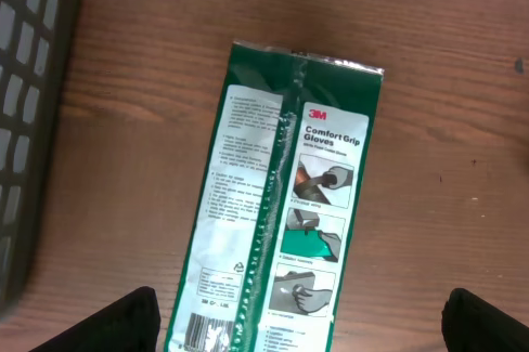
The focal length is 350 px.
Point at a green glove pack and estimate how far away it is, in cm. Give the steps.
Location: (250, 328)
Edge pixels: (197, 207), (350, 238)
Size in the image = √((350 - 197)² + (238 - 207)²) = 156 px
Physical size ≈ 13.0 cm
Depth = focal length × physical size / size in the image = 350 × 13.0 / 156 = 29.2 cm
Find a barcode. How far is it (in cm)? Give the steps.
Location: (207, 333)
Edge pixels: (185, 331), (229, 341)
Size in the image = √((229 - 185)² + (341 - 331)²) = 45 px
Physical size ≈ 3.5 cm
Depth = focal length × physical size / size in the image = 350 × 3.5 / 45 = 27.2 cm
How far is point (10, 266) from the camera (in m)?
0.261
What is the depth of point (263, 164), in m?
0.296
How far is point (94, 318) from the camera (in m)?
0.077
